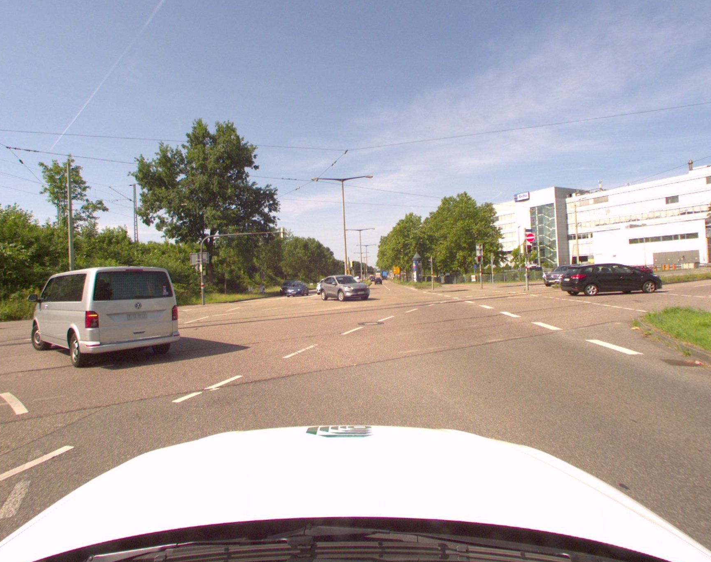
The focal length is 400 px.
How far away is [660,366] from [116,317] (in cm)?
917

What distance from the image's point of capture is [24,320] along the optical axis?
19920mm

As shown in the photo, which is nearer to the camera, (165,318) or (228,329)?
(165,318)

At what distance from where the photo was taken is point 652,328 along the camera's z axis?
932cm

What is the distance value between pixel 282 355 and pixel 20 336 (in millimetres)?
11737

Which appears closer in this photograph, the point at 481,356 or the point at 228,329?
the point at 481,356

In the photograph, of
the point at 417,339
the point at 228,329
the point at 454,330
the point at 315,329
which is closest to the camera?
the point at 417,339

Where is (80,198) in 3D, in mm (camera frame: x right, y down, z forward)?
(-22079, -6542, 30620)

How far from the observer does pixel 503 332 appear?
10.2m

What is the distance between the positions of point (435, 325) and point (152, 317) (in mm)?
7516

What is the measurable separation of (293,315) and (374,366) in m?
10.2

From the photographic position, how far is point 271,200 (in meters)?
50.5

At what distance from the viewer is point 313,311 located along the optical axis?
1867 cm

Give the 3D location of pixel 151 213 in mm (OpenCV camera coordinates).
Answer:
(-23909, -7710, 45066)

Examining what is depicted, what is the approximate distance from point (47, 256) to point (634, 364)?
115 feet

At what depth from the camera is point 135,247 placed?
136ft

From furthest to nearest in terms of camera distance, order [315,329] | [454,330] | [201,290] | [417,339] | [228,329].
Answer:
[201,290], [228,329], [315,329], [454,330], [417,339]

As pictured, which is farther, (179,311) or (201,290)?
(201,290)

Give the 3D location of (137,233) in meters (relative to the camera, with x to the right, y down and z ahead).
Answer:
(-27.51, -5.80, 48.52)

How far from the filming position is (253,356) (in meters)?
8.30

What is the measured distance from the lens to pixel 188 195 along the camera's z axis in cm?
4331

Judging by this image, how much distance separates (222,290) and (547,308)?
41973 mm

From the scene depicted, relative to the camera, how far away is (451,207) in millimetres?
72361
